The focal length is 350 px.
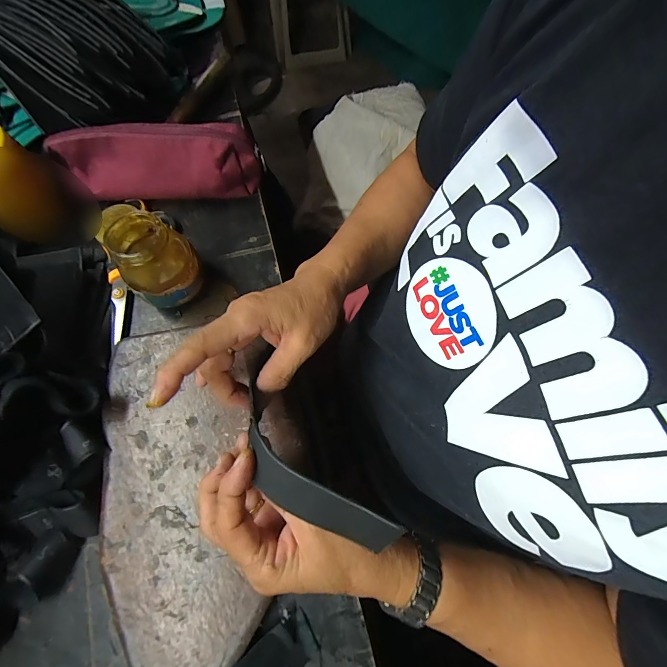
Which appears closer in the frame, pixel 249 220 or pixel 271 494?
pixel 271 494

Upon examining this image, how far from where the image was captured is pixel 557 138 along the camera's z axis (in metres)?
0.16

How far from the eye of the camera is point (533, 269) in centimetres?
17.2

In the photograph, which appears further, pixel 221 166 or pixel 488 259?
pixel 221 166

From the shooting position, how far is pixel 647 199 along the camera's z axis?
0.13 m

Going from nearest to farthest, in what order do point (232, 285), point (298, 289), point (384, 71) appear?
point (298, 289) < point (232, 285) < point (384, 71)

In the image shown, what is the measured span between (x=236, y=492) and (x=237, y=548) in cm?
3.1

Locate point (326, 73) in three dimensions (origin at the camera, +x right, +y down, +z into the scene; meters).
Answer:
(-0.031, -1.106, 1.472)

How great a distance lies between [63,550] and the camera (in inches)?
10.96

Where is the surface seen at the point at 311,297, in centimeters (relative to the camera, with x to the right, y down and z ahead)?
(-1.6, -2.7, 25.8)

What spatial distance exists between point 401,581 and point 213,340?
0.20 m

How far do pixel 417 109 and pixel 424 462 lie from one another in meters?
0.78

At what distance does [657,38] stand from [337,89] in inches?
66.34

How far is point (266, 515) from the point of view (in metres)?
0.24

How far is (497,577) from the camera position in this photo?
242mm

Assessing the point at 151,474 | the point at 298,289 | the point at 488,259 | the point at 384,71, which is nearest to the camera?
the point at 488,259

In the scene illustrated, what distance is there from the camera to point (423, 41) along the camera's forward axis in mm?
1505

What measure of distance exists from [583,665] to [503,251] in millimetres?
268

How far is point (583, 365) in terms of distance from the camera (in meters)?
0.16

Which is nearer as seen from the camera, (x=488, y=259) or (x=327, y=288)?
(x=488, y=259)

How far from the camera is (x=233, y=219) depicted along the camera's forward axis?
407mm

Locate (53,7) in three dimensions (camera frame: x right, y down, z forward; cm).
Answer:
(-29.8, -34.7, 36.8)

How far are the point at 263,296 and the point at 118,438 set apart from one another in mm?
191
